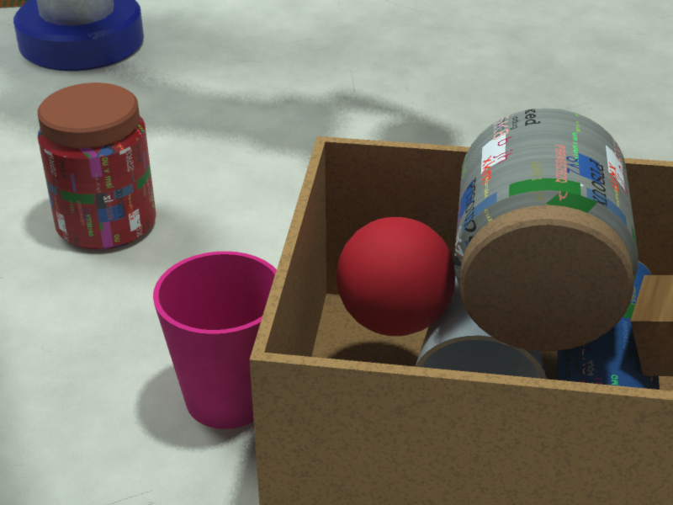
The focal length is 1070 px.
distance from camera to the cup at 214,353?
571 mm.
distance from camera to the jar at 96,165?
708 mm.
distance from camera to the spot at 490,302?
527 mm.
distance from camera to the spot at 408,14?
1069 mm.
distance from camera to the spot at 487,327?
537 mm.
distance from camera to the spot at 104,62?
973 mm.
